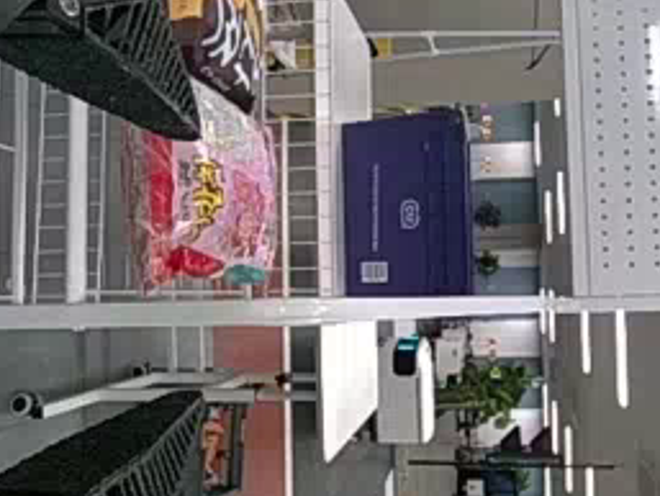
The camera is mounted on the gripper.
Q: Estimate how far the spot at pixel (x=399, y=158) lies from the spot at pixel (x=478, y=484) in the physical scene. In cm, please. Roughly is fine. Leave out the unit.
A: 994
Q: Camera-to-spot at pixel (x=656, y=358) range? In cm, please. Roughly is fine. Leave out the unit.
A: 471
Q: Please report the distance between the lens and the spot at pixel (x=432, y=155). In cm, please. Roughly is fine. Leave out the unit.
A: 141
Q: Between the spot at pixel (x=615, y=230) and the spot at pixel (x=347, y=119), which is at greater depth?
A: spot at pixel (x=347, y=119)
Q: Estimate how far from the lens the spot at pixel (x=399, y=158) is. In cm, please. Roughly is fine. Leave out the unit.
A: 144
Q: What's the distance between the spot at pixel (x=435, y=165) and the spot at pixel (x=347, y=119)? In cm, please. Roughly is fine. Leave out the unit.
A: 30
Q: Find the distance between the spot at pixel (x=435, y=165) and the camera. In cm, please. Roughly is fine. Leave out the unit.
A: 141
